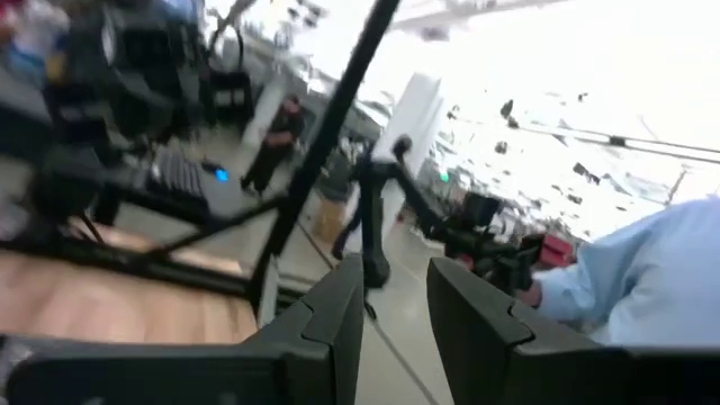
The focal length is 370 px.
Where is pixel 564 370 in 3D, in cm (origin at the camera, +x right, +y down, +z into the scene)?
(2.5, 2.1, 4.5)

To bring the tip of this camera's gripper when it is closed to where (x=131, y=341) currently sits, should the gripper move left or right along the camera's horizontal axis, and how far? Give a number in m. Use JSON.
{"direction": "left", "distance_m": 0.328}

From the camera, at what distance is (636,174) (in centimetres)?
368.1

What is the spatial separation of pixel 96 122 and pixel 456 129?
4510 millimetres

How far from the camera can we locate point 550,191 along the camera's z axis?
13.296 feet

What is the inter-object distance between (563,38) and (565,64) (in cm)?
28.0

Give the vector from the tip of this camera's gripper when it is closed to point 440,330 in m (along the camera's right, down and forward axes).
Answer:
(0.009, 0.012, -0.018)

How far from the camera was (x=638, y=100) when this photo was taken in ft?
11.627

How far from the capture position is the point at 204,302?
66.2cm

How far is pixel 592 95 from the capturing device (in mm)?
3808

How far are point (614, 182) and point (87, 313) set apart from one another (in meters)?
4.468

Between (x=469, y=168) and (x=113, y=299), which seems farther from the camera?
(x=469, y=168)

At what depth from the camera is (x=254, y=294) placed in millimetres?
754

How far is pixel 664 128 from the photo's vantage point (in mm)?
3554

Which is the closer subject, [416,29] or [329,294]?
[329,294]

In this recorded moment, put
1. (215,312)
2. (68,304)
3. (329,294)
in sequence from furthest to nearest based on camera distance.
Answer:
(215,312) > (68,304) > (329,294)

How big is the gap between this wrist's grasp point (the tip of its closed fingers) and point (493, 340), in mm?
48

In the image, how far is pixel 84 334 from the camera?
46.8 centimetres

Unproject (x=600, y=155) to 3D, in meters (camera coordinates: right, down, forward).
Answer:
(2.529, -0.532, 3.855)

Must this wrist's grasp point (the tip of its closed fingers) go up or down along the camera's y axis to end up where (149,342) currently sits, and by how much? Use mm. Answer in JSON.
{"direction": "down", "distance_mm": 174}

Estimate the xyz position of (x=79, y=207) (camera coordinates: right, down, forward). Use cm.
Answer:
(-48.0, 0.3, 60.9)

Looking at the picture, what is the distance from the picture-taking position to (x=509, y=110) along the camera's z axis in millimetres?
4296

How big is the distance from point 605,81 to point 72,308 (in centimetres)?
445.0

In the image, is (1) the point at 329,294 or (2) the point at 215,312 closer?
(1) the point at 329,294

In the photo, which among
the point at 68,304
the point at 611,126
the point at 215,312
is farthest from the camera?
the point at 611,126

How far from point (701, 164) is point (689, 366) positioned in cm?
470.4

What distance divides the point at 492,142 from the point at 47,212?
4.392m
